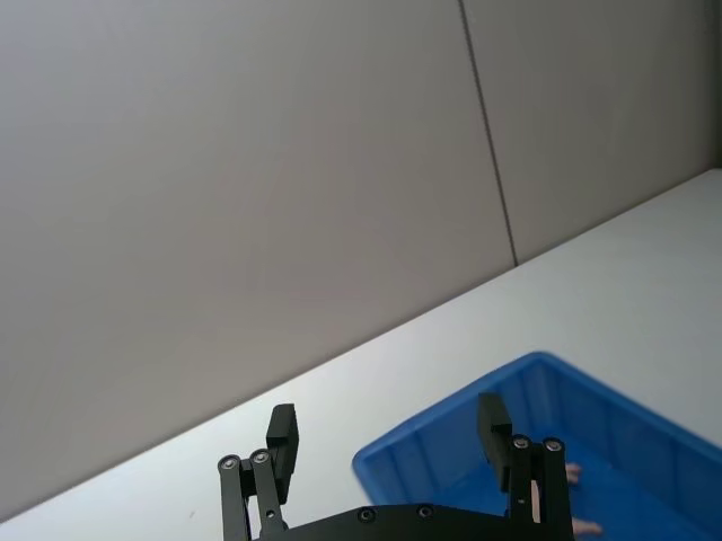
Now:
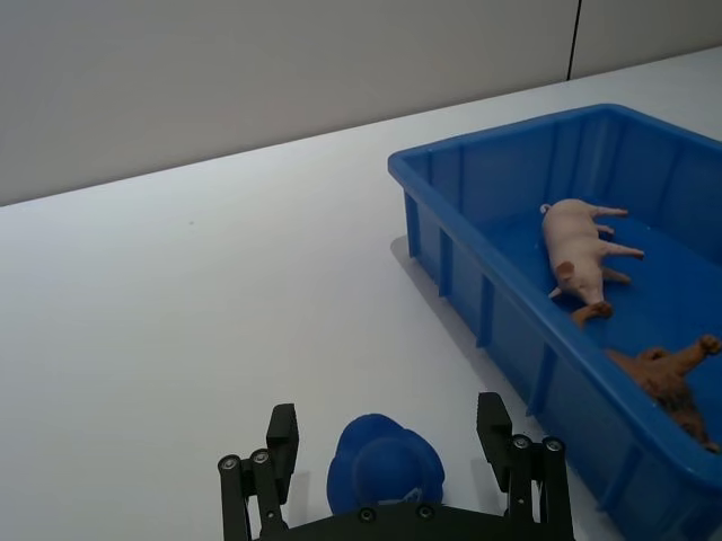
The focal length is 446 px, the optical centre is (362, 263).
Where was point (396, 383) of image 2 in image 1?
out of view
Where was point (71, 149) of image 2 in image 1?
[76, 446]
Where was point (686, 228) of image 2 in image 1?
[640, 474]
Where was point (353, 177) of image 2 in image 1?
[335, 431]
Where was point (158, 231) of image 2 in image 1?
[158, 539]
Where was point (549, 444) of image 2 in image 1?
on the gripper
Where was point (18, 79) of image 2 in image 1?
[27, 402]
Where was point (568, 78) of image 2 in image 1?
[515, 263]
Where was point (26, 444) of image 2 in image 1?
out of view
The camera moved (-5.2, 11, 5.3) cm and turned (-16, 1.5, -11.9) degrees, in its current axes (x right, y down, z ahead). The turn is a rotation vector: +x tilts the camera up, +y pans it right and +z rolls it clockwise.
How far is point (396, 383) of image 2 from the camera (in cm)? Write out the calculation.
Same point in image 1: out of view, so can't triangulate
Depth by eye ≈ 23.4 cm
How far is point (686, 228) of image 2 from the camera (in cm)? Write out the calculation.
Same point in image 1: (640, 474)
Lens distortion: small
Without the rotation = (640, 474) rotated by (16, -1.5, 11.9) degrees = (566, 379)
Disparity in y = 379 - 228 = 151 px
Pixels from centre = 379 - 263 = 116 px
Depth = (focal length × move down - pixels from centre × move ahead) / disparity = (446 × 11 - 116 × 5.3) / 151 = (4906 - 614.8) / 151 = 4291.2 / 151 = 28.4 cm
